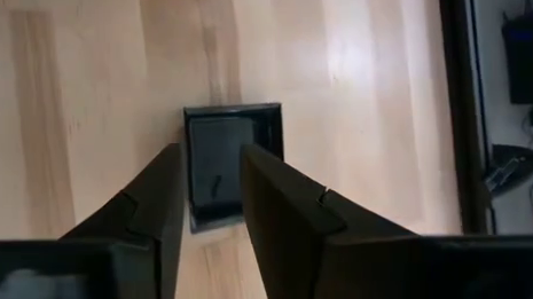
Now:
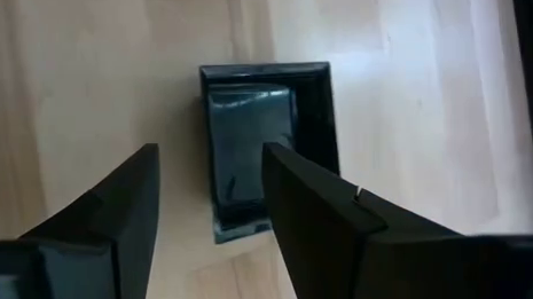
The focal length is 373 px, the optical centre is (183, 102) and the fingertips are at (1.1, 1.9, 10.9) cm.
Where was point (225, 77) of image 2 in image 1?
[202, 114]
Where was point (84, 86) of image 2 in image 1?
[101, 119]
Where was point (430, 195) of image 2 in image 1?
[366, 202]
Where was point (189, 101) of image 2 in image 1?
[176, 129]
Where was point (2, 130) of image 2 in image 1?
[45, 151]
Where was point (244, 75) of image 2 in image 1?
[216, 112]
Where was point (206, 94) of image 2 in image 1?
[188, 125]
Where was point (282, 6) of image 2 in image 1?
[249, 57]
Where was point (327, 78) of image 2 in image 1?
[279, 113]
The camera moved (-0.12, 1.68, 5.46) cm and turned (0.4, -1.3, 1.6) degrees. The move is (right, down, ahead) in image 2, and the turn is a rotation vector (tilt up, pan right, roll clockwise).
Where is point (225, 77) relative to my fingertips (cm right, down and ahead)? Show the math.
In image 1: (202, 114)
Lens distortion: small
Corrected for the turn = (202, 114) rotated by (-0.4, 1.3, -1.6) degrees = (211, 116)
Parallax in y = 116 - 77 = 39 px
Pixels from centre = 116 - 102 = 14 px
Depth = (focal length * move down - pixels from centre * move ahead) / parallax = (373 * 1.68 - 14 * 5.46) / 39 = (626.64 - 76.44) / 39 = 550.2 / 39 = 14.1 cm
Right of the camera = (x - centre x) * depth / focal length = (225 - 183) * 14.1 / 373 = 1.6 cm
Down from the camera = (y - centre y) * depth / focal length = (77 - 102) * 14.1 / 373 = -0.9 cm
From the fingertips = (right, down, depth) - fingertips = (1.6, -0.9, 14.1) - (1.1, 1.9, 10.9) = (0.5, -2.8, 3.2) cm
If I closed now, would that point be between the fingertips? no
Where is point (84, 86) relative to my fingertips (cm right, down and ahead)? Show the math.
In image 1: (101, 119)
Lens distortion: small
Corrected for the turn = (101, 119) rotated by (-0.4, 1.3, -1.6) degrees = (110, 124)
Parallax in y = 124 - 86 = 38 px
Pixels from centre = 124 - 102 = 22 px
Depth = (focal length * move down - pixels from centre * move ahead) / parallax = (373 * 1.68 - 22 * 5.46) / 38 = (626.64 - 120.12) / 38 = 506.52 / 38 = 13.3 cm
Right of the camera = (x - centre x) * depth / focal length = (84 - 183) * 13.3 / 373 = -3.5 cm
Down from the camera = (y - centre y) * depth / focal length = (86 - 102) * 13.3 / 373 = -0.6 cm
From the fingertips = (right, down, depth) - fingertips = (-3.5, -0.6, 13.3) - (1.1, 1.9, 10.9) = (-4.6, -2.5, 2.4) cm
If I closed now, would that point be between the fingertips? no
